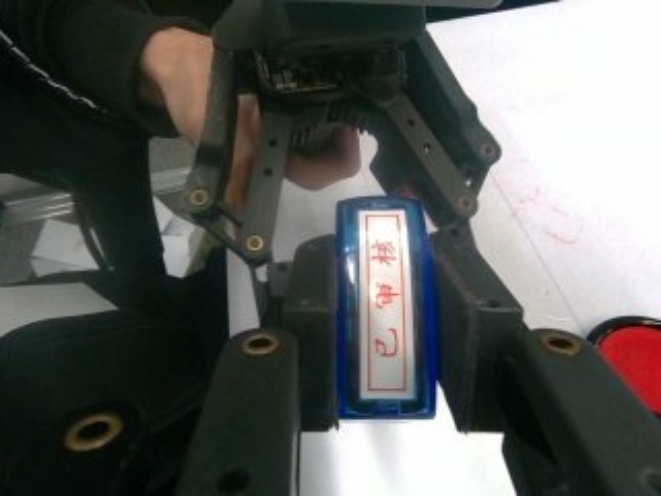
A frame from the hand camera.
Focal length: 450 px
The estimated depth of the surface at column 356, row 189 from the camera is 0.334 m.
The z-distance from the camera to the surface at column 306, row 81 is 0.161 m.
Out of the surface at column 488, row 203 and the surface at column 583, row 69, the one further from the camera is the surface at column 583, row 69.
